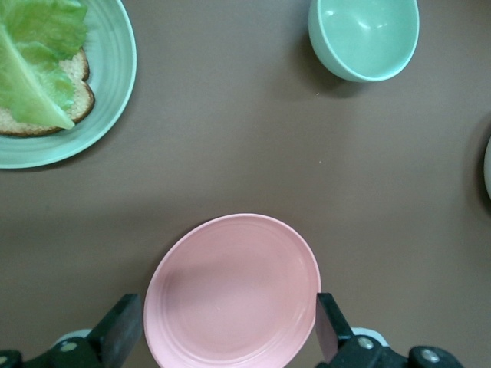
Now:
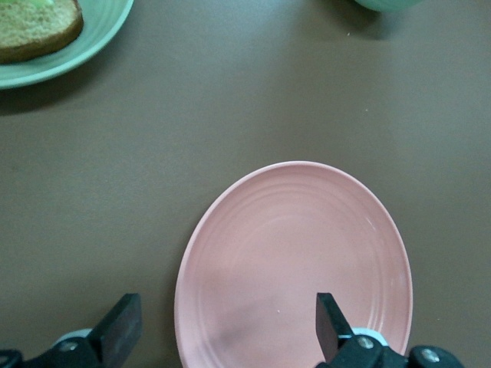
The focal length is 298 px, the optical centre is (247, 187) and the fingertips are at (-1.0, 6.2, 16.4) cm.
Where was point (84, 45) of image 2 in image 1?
[95, 119]
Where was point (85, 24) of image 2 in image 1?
[96, 101]
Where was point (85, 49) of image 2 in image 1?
[96, 124]
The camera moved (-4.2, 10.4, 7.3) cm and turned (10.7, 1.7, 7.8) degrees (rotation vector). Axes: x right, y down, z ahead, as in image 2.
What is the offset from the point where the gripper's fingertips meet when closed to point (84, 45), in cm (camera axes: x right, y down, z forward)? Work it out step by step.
In image 1: (95, 119)
Lens distortion: small
Corrected for the turn = (95, 119) rotated by (-10.7, -1.7, -7.8) degrees = (83, 197)
Parallax in y = 197 - 45 = 152 px
Pixels from centre = 197 - 187 = 10 px
Depth = (focal length * move down - pixels from centre * move ahead) / parallax = (298 * 10.4 - 10 * 7.3) / 152 = (3099.2 - 73) / 152 = 3026.2 / 152 = 19.9 cm
Right of the camera ≈ -11.0 cm
Down from the camera ≈ -9.6 cm
From the fingertips = (right, down, depth) - fingertips = (-11.0, -9.6, 19.9) - (-1.0, 6.2, 16.4) = (-10.0, -15.8, 3.5) cm
Would closing now pinch that exact spot? no
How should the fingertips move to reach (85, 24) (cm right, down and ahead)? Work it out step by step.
In image 1: (96, 101)
Lens distortion: small
Corrected for the turn = (96, 101) rotated by (-10.7, -1.7, -7.8) degrees = (83, 179)
Parallax in y = 179 - 24 = 155 px
Pixels from centre = 179 - 187 = -8 px
Depth = (focal length * move down - pixels from centre * move ahead) / parallax = (298 * 10.4 - (-8) * 7.3) / 155 = (3099.2 - (-58.4)) / 155 = 3157.6 / 155 = 20.4 cm
Right of the camera ≈ -11.2 cm
Down from the camera ≈ -11.3 cm
From the fingertips = (right, down, depth) - fingertips = (-11.2, -11.3, 20.4) - (-1.0, 6.2, 16.4) = (-10.2, -17.5, 4.0) cm
Would closing now pinch that exact spot? no
